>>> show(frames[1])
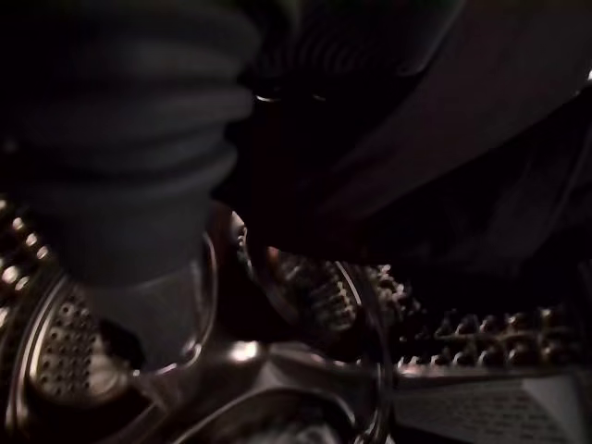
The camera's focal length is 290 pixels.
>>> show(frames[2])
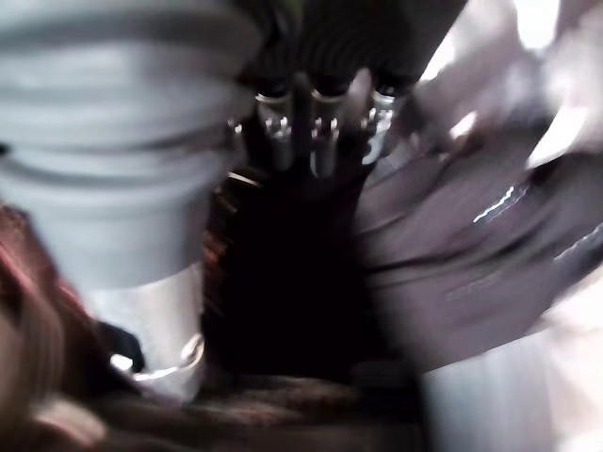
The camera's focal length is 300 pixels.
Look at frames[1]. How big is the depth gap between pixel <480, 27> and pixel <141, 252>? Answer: 2.0 cm
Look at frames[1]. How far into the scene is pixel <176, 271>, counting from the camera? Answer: 7.7 cm
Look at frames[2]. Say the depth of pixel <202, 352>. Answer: 9.1 cm
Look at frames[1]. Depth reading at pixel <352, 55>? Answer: 7.6 cm
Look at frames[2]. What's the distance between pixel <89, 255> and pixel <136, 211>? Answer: 1.5 cm
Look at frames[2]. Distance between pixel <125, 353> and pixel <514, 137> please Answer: 20.3 cm
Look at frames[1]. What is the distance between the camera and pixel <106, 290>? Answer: 7.4 cm
